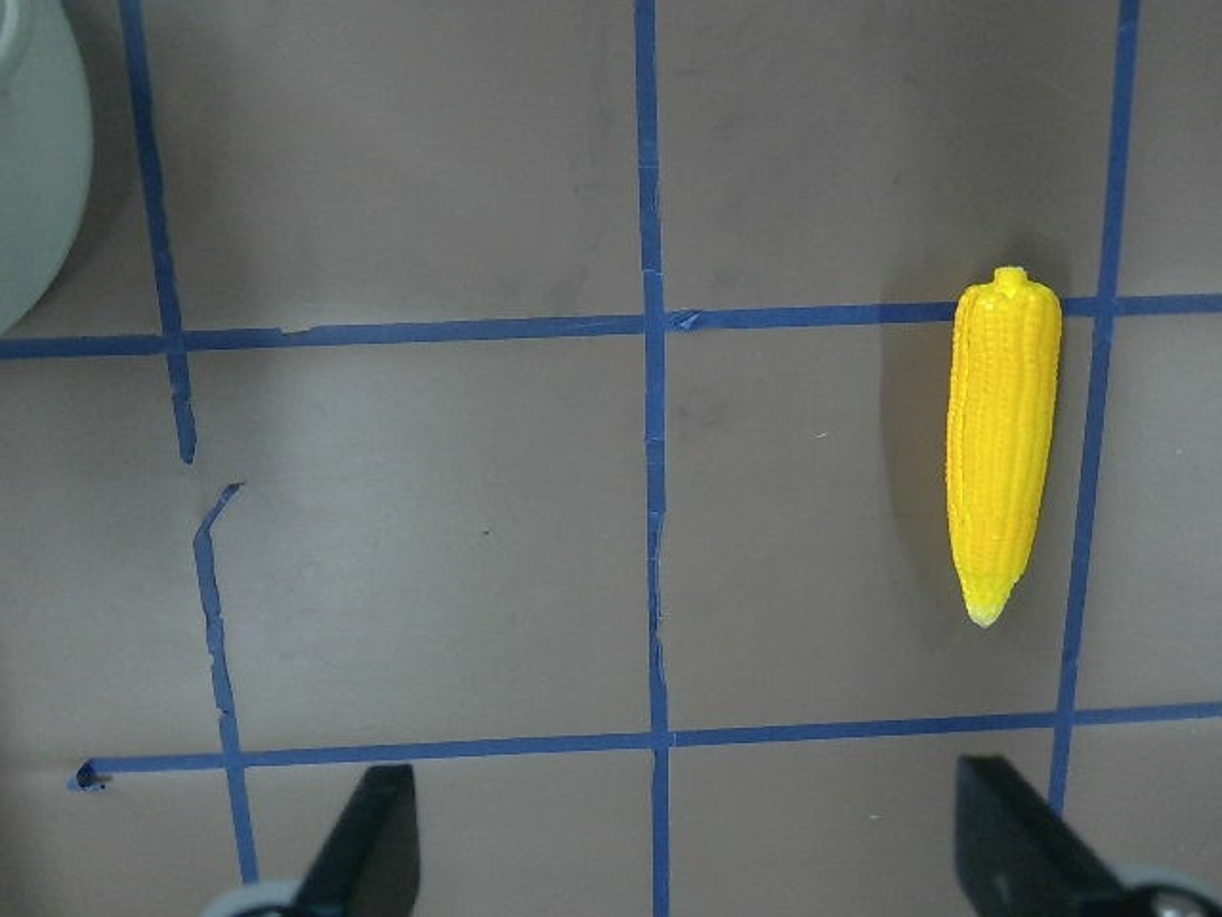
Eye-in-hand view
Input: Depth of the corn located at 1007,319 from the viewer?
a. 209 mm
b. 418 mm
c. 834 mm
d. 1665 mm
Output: b.
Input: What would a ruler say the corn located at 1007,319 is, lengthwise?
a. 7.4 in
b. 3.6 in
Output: a.
